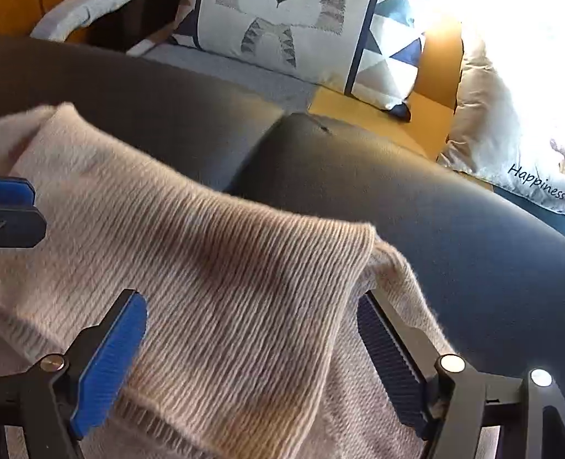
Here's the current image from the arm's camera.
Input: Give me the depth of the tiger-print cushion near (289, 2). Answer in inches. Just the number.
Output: 19.9
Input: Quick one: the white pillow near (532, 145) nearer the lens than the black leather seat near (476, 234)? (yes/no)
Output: no
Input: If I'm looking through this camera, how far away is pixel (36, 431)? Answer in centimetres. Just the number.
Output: 4.2
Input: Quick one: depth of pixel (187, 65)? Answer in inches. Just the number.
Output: 23.2
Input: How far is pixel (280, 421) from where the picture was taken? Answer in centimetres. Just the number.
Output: 11.3
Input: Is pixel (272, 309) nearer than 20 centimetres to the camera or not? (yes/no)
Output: yes
